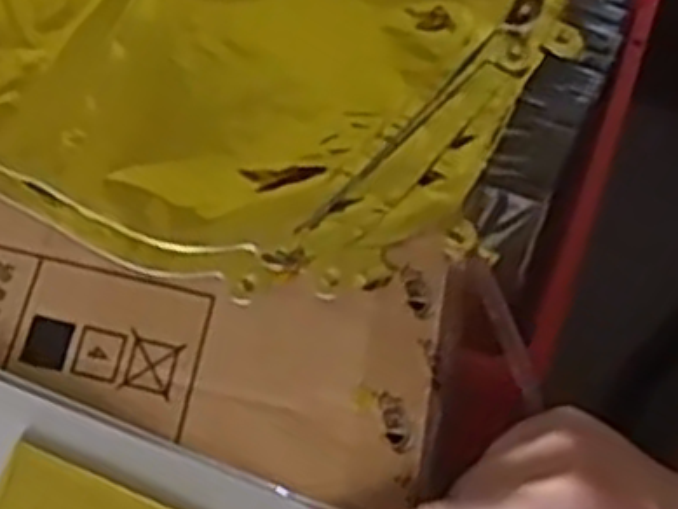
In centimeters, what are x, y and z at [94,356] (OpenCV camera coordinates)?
(-8.5, 3.5, 40.1)

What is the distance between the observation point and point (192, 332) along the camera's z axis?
0.412 m

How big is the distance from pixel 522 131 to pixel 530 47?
315 millimetres

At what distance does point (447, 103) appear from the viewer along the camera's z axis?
0.481 metres

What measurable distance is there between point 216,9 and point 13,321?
0.169m

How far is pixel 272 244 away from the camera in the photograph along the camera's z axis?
16.99 inches

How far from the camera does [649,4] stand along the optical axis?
0.884m

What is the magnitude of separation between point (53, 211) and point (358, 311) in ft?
0.385

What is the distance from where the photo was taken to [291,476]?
0.394 m

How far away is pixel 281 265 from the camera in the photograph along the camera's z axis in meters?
0.427

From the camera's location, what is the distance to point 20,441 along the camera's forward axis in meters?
0.368

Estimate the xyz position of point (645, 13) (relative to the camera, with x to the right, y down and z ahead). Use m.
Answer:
(0.215, -0.172, 0.883)

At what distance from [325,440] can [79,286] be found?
0.102m

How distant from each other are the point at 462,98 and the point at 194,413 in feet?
0.575

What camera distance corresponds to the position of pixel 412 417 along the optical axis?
1.350 ft

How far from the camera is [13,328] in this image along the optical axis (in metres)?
0.400

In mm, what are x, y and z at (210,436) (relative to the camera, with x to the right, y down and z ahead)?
(-44, 61, 395)
